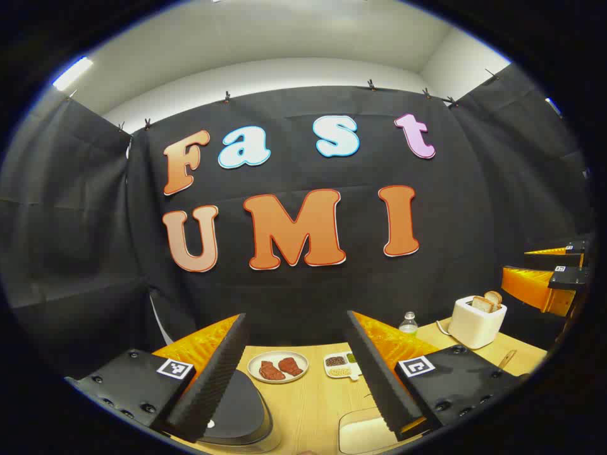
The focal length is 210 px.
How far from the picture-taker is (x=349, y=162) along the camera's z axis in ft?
2.436

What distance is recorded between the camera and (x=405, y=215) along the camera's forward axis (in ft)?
2.391

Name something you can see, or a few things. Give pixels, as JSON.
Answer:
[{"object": "cooker", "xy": [238, 411]}]

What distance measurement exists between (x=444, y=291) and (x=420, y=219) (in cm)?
36.3

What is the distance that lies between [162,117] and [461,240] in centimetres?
181.2

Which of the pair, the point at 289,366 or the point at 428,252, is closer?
the point at 289,366

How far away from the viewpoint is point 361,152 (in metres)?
0.745

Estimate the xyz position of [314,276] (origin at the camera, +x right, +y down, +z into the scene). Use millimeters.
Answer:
(43, 208, 734)

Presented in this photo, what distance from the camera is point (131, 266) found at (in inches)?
30.18

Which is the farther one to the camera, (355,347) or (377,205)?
(377,205)

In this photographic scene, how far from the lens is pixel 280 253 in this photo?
75.1cm

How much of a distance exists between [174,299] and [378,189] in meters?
1.202

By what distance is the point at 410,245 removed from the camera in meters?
0.722

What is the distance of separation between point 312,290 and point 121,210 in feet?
3.575

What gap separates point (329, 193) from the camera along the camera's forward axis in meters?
0.730

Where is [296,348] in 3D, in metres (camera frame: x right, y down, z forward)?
(-0.019, 0.551, 0.677)

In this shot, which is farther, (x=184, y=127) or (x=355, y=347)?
(x=184, y=127)

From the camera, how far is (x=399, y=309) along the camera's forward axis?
0.712 m
